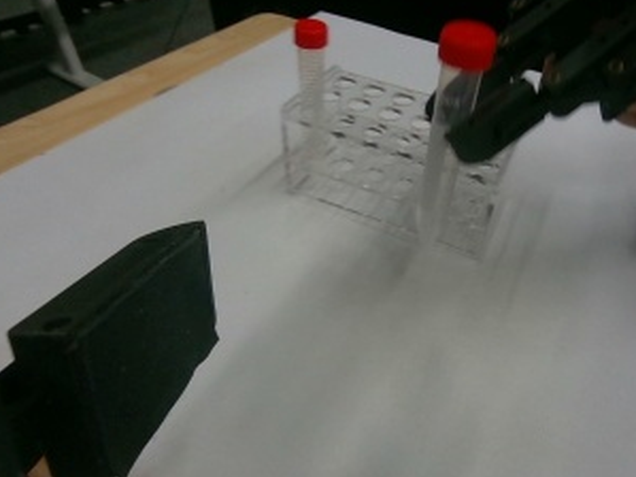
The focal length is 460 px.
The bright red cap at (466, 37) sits 17 cm from the camera.
